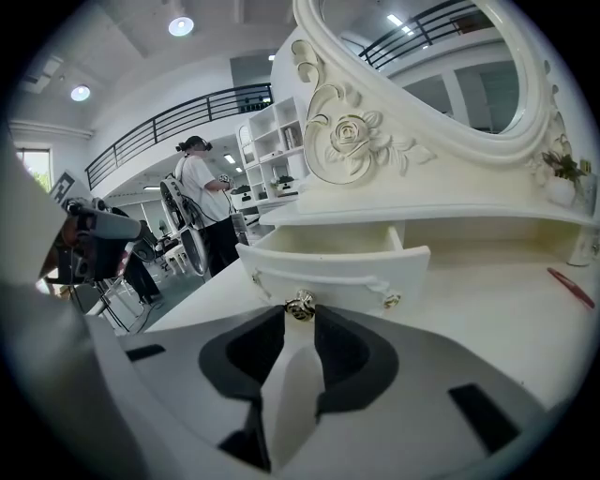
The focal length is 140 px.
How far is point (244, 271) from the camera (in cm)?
24.7
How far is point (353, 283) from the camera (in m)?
0.101
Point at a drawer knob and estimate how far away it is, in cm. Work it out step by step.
Position in the image: (300, 307)
Edges: (294, 317), (309, 292)
Apparent span = sqrt((309 - 294)**2 + (317 - 292)**2) = 29 px
Physical span ~ 2.4 cm
Distance from the camera = focal length * physical span / apparent span = 140 * 2.4 / 29 = 11.6 cm
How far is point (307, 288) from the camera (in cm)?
11.4
